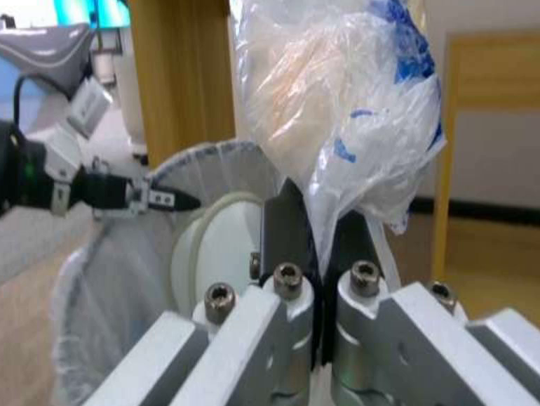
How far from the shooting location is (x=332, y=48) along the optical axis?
12.5cm

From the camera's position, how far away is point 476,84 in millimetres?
548

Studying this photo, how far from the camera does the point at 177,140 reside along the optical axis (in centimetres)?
90.2

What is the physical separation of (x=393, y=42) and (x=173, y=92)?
828mm

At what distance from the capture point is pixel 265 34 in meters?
0.13

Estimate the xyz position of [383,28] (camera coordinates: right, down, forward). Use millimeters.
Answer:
(42, -49, 125)

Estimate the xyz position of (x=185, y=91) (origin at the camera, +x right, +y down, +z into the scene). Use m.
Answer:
(-0.229, -0.227, 0.921)

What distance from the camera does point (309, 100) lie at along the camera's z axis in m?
0.12

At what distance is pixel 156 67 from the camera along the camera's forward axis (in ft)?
2.68

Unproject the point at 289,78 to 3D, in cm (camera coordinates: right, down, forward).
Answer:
(0.8, -3.6, 12.9)

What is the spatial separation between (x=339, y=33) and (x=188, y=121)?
2.823 feet

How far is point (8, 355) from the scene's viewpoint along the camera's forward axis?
792mm

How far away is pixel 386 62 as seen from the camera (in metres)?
0.12

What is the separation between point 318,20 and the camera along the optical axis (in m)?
0.13
